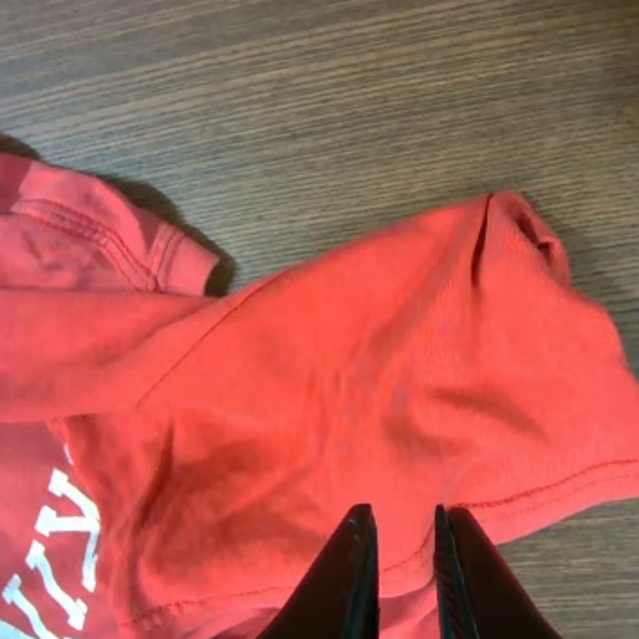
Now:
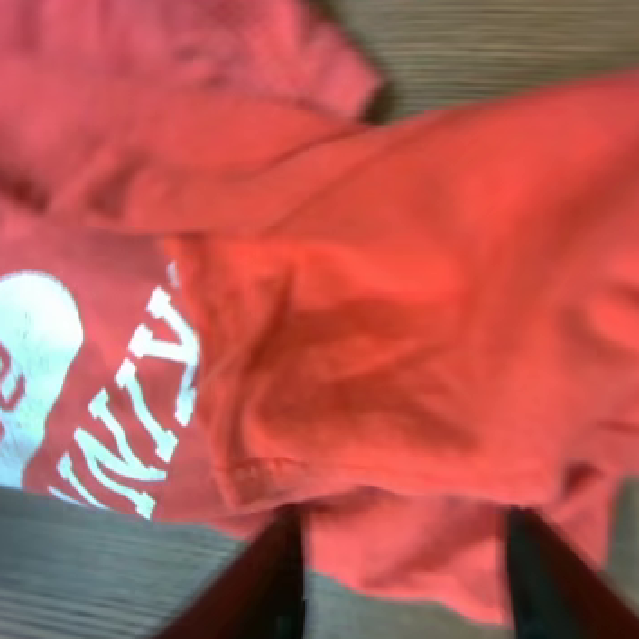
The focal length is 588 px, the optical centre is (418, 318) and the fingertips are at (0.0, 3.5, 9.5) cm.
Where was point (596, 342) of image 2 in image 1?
[427, 440]
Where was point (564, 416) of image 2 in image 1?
[414, 508]
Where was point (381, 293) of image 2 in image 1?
[248, 434]
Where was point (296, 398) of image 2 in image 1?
[185, 543]
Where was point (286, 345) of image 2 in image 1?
[171, 497]
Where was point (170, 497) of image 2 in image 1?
out of view
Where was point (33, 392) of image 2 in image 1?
out of view
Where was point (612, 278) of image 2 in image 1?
[426, 385]
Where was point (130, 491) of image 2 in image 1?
out of view
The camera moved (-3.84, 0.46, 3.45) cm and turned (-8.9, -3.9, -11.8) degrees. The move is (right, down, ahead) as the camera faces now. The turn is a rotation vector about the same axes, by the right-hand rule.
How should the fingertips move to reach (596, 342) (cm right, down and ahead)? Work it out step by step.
Match in image 1: (427, 440)
Lens distortion: small
Corrected for the turn = (427, 440) rotated by (8.9, 3.9, 11.8) degrees = (451, 351)
Shift in x = 451 - 596 = -145 px
Pixels from centre = 451 - 418 = 33 px
Depth = (focal length * move right - pixels from centre * move ahead) / shift = (588 * (-3.84) - 33 * 3.45) / (-145) = (-2257.92 - 113.85) / (-145) = -2371.77 / (-145) = 16.4 cm
Right of the camera = (x - centre x) * depth / focal length = (596 - 418) * 16.4 / 588 = 5.0 cm
Down from the camera = (y - centre y) * depth / focal length = (342 - 318) * 16.4 / 588 = 0.7 cm
From the fingertips = (right, down, depth) - fingertips = (5.0, 0.7, 16.4) - (0.0, 3.5, 9.5) = (5.0, -2.8, 6.9) cm
Between the fingers? no
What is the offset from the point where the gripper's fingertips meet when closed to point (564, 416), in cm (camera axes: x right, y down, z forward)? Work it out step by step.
Match in image 1: (414, 508)
Lens distortion: small
Corrected for the turn = (414, 508) rotated by (8.9, 3.9, 11.8) degrees = (425, 411)
Shift in x = 425 - 564 = -139 px
Pixels from centre = 425 - 418 = 7 px
Depth = (focal length * move right - pixels from centre * move ahead) / shift = (588 * (-3.84) - 7 * 3.45) / (-139) = (-2257.92 - 24.15) / (-139) = -2282.07 / (-139) = 16.4 cm
Right of the camera = (x - centre x) * depth / focal length = (564 - 418) * 16.4 / 588 = 4.1 cm
Down from the camera = (y - centre y) * depth / focal length = (416 - 318) * 16.4 / 588 = 2.7 cm
From the fingertips = (right, down, depth) - fingertips = (4.1, 2.7, 16.4) - (0.0, 3.5, 9.5) = (4.1, -0.8, 6.9) cm
Between the fingers? no
